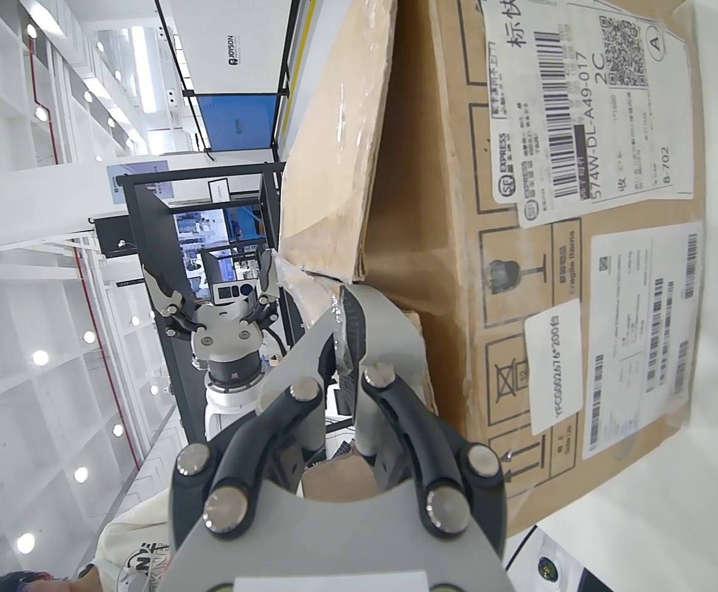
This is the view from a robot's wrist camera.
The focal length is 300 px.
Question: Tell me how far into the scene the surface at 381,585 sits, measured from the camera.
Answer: 1.9 in, roughly.

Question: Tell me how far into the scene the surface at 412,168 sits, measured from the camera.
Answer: 4.2 in, roughly.

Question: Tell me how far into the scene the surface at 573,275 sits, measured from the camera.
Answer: 4.4 in, roughly.

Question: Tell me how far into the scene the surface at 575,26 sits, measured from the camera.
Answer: 3.8 in, roughly.

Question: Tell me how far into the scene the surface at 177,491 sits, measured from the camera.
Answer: 2.4 in, roughly.

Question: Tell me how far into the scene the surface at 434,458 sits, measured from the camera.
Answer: 2.6 in, roughly.

